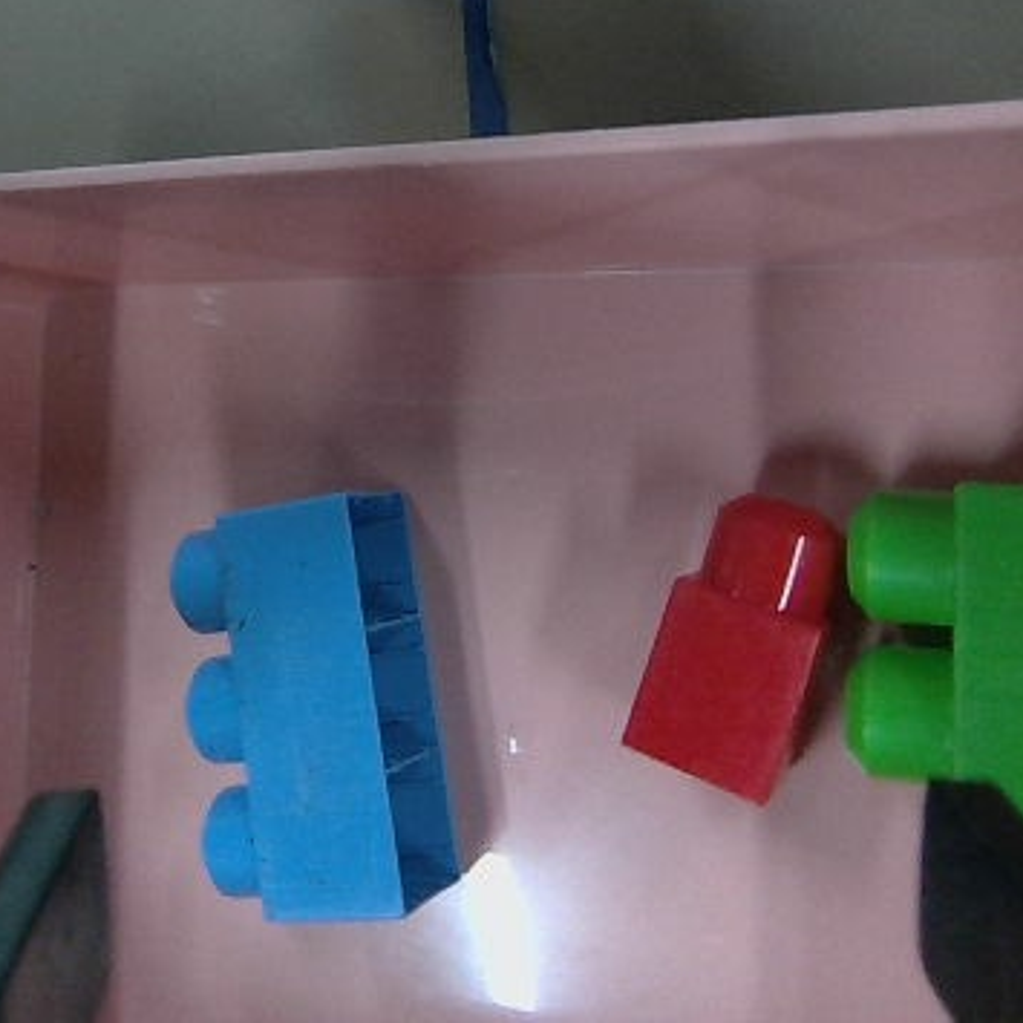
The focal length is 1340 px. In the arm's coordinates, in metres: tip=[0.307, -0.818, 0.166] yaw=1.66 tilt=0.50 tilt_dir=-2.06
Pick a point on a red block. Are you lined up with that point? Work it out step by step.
Red block: pixel (718, 713)
Going straight down, the gripper lands at: (731, 701)
Gap right in the image ≈ -0.002 m
Gap up in the image ≈ -0.002 m
Image right, in the arm's axes = (cos(yaw), sin(yaw)) = (cos(1.66), sin(1.66)) = (-0.089, 0.996)
Image up, in the arm's axes = (-sin(yaw), cos(yaw)) = (-0.996, -0.089)
Move = gap right × image right + gap up × image up = -0.002 × (-0.089, 0.996) + (-0.002) × (-0.996, -0.089) = (0.002, -0.002) m
Goal = tip + move = (0.307, -0.818) + (0.002, -0.002) = (0.309, -0.820) m
Length of the move = √(0.002² + (-0.002)²) = 0.003 m
Lined up (within 0.02 m)? 0.003 < 0.02, so yes
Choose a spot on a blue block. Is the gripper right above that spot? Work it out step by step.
Blue block: pixel (332, 834)
Going straight down, the gripper lands at: (731, 701)
Gap right in the image ≈ -0.089 m
Gap up in the image ≈ -0.031 m
Image right, in the arm's axes = (cos(yaw), sin(yaw)) = (cos(1.66), sin(1.66)) = (-0.089, 0.996)
Image up, in the arm's axes = (-sin(yaw), cos(yaw)) = (-0.996, -0.089)
Move = gap right × image right + gap up × image up = -0.089 × (-0.089, 0.996) + (-0.031) × (-0.996, -0.089) = (0.039, -0.086) m
Goal = tip + move = (0.307, -0.818) + (0.039, -0.086) = (0.346, -0.904) m
Length of the move = √(0.039² + (-0.086)²) = 0.094 m
Lined up (within 0.02 m)? 0.094 ≥ 0.02, so no
